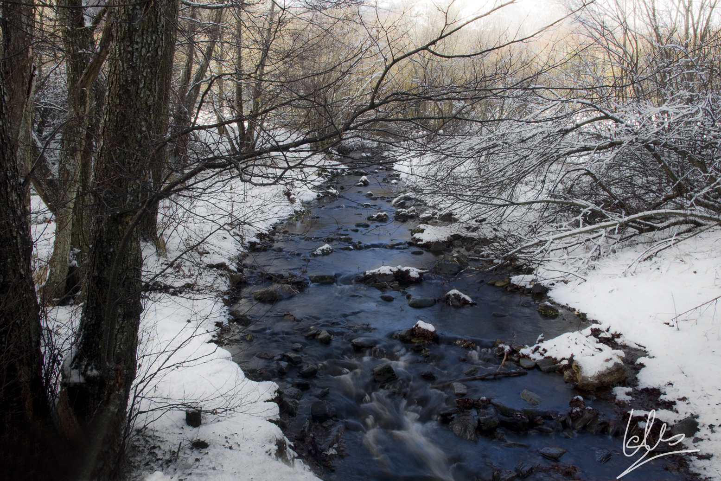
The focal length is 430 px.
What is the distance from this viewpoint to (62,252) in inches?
217

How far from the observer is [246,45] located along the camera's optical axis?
5328 mm

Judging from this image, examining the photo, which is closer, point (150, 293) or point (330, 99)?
point (330, 99)

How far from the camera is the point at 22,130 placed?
4668 millimetres

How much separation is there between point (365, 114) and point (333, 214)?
9.81 meters

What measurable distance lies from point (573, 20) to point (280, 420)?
271 inches

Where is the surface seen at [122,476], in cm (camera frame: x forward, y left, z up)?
(304, 167, -165)

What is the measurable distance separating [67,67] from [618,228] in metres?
8.34

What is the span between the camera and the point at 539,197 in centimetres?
824

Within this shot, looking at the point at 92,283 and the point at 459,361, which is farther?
the point at 459,361

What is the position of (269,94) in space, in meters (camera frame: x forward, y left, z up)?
(3.45, 0.73, 1.16)

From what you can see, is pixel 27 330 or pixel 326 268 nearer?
pixel 27 330

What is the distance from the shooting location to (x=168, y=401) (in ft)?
12.5

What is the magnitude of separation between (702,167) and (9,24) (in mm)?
8688

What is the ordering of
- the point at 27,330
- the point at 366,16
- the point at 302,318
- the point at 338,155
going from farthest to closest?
1. the point at 302,318
2. the point at 366,16
3. the point at 27,330
4. the point at 338,155

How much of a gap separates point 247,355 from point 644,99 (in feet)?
23.9

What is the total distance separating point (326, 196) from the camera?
47.3 ft

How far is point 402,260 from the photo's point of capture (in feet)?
30.7

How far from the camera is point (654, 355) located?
5316 millimetres

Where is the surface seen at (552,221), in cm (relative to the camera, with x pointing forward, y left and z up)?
(782, -346, 35)

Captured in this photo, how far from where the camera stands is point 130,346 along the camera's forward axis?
3213 millimetres

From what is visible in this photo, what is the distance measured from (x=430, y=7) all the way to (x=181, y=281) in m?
5.63

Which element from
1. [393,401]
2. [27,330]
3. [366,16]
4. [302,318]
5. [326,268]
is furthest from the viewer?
[326,268]
